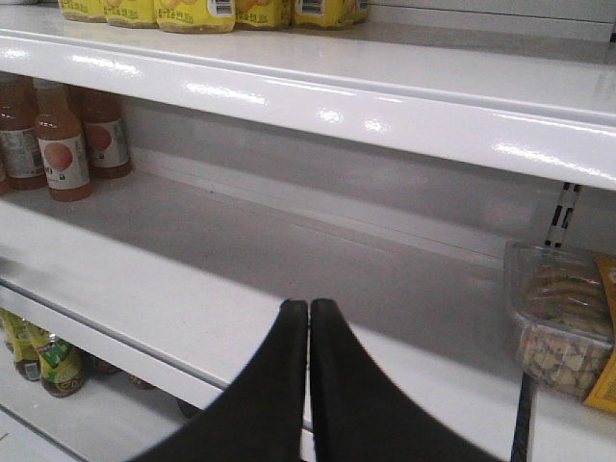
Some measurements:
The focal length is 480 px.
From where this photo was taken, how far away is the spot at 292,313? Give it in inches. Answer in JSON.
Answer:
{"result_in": 4.2}
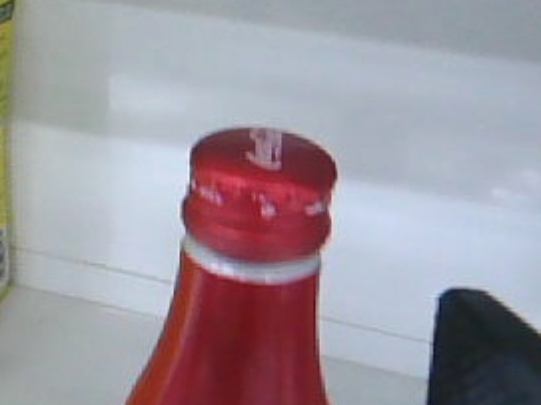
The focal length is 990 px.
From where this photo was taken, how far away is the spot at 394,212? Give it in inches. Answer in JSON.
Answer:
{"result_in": 17.3}
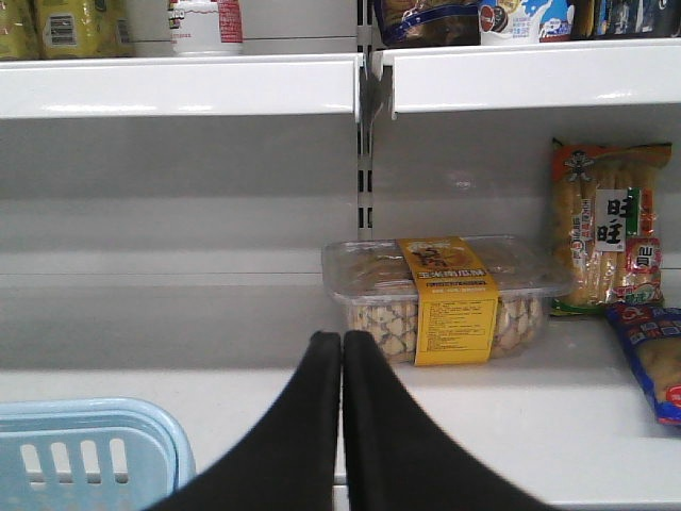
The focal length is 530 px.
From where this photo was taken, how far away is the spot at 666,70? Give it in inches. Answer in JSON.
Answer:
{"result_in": 10.1}
